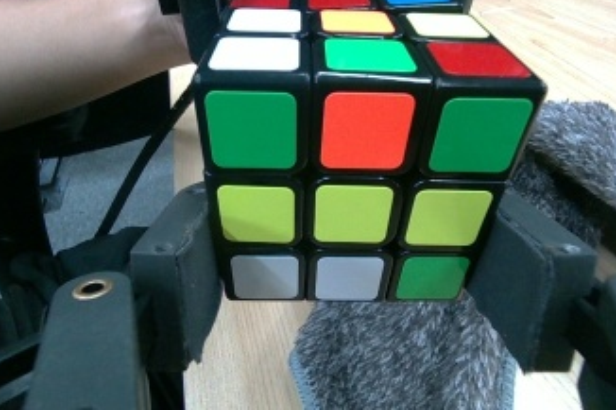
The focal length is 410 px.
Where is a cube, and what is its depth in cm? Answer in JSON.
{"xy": [354, 136], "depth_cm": 7.0}
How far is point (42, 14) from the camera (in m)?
0.257
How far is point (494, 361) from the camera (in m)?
0.147
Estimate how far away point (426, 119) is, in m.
0.068
